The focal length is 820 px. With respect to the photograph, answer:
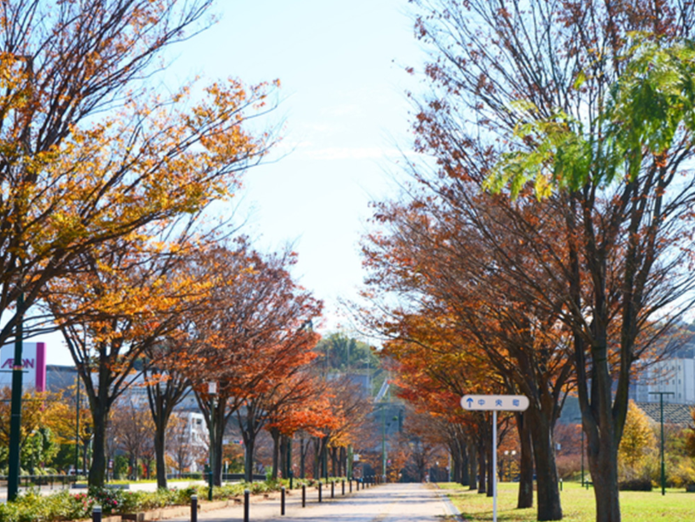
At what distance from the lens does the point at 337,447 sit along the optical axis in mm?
76000

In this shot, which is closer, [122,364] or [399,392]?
[122,364]

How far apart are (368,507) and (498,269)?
1684cm

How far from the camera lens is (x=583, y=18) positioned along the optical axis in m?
13.3

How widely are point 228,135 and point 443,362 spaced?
45.4 feet

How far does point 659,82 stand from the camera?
6332 mm

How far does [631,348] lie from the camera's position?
48.9 ft

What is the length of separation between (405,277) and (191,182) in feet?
30.8

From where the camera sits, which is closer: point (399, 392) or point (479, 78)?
point (479, 78)

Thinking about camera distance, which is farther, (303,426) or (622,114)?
(303,426)

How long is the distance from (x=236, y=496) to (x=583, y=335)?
1948 cm

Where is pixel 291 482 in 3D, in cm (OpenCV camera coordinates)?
(-308, 1224, 4563)

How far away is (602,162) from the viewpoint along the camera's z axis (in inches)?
282

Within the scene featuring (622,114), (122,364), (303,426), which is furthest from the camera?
(303,426)

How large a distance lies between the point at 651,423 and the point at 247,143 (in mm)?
71807

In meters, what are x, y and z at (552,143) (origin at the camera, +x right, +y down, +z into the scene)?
(1.87, -1.07, 7.50)

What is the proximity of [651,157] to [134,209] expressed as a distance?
8132mm

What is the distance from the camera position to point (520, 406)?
13.2m

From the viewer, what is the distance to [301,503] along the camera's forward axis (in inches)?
1230

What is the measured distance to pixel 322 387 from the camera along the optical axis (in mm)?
43906

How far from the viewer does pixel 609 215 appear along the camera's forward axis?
14.2 meters

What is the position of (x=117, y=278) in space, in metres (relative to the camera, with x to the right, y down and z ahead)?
(-4.59, 0.36, 16.48)

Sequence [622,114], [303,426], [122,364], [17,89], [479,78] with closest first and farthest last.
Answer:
[622,114] < [17,89] < [479,78] < [122,364] < [303,426]
